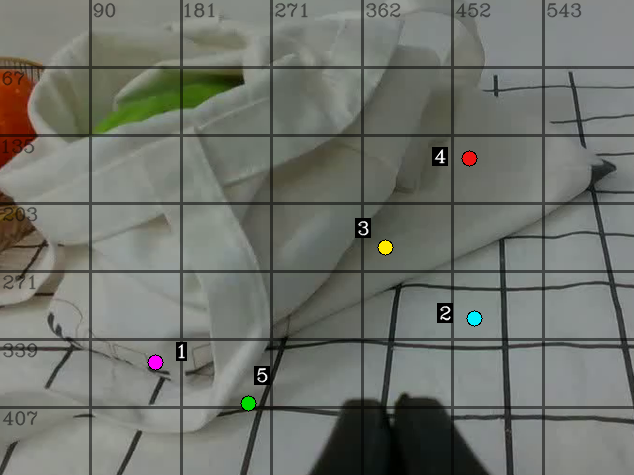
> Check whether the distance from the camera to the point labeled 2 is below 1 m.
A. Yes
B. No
A
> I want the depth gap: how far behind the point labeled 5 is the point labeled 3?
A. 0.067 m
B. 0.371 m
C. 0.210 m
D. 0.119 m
A
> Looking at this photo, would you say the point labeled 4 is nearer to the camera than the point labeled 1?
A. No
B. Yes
A
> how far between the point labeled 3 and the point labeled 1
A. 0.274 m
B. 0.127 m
B
